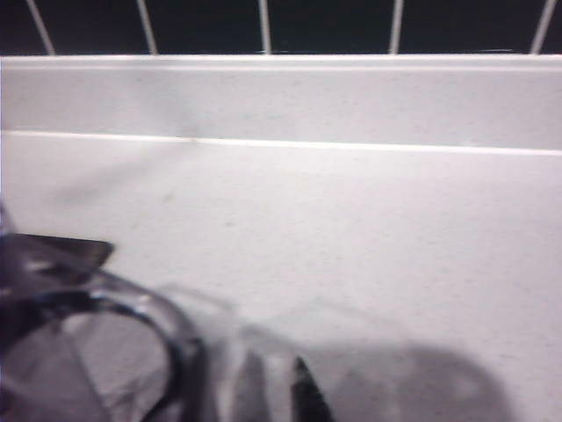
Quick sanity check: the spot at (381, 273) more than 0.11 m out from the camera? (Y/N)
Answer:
Y.
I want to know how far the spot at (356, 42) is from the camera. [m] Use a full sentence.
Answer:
The distance between the lens and the spot at (356, 42) is 0.237 m.
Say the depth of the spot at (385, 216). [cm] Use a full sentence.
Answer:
The spot at (385, 216) has a depth from the camera of 21.2 cm.
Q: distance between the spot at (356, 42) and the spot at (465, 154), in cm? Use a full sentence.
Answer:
The distance separating the spot at (356, 42) and the spot at (465, 154) is roughly 9.7 cm.
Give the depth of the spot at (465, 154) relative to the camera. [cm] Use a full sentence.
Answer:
From where the picture was taken, the spot at (465, 154) is about 25.3 cm away.
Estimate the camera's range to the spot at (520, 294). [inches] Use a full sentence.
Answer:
The z-distance from the camera to the spot at (520, 294) is 6.6 in.
